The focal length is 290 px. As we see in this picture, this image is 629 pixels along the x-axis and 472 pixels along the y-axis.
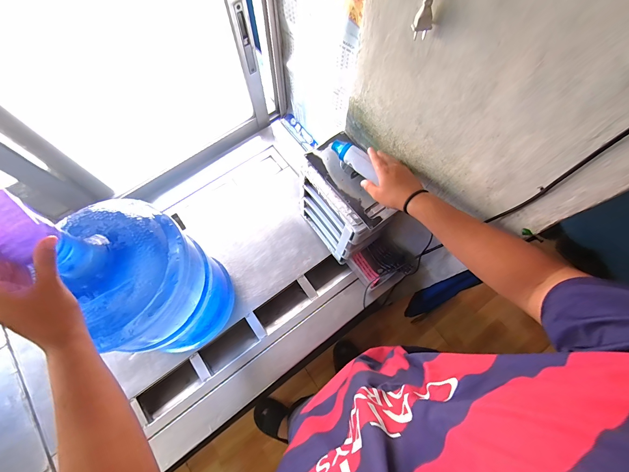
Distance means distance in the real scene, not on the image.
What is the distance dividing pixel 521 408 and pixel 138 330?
48.8 centimetres

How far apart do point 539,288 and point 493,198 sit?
0.523 feet

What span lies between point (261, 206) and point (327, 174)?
0.323 meters

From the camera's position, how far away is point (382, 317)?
4.483 feet

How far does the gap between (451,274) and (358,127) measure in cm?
41.8

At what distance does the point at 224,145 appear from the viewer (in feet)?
3.295

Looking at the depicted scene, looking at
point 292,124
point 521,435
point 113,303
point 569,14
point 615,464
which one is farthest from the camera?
point 292,124

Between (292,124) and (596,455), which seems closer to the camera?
(596,455)

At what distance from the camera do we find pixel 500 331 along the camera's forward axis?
4.119ft

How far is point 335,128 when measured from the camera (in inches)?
31.03

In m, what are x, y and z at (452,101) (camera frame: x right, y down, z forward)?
(0.202, -0.198, 0.422)

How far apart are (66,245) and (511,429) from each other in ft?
1.673

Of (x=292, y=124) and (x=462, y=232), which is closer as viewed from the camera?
(x=462, y=232)

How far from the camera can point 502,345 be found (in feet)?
4.176

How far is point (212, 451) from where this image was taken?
1.147 metres

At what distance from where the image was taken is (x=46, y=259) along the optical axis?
13.42 inches

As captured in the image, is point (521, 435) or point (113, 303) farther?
point (113, 303)

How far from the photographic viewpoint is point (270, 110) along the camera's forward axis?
1.042 meters

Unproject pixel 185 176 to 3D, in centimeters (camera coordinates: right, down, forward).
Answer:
(-42.3, -19.4, 94.1)

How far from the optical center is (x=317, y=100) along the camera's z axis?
78.8cm

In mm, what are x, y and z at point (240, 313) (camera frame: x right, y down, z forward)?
(-202, 211, 784)

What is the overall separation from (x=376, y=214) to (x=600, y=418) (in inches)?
18.64

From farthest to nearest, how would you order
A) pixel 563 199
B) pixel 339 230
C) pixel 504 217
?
pixel 339 230 > pixel 504 217 > pixel 563 199
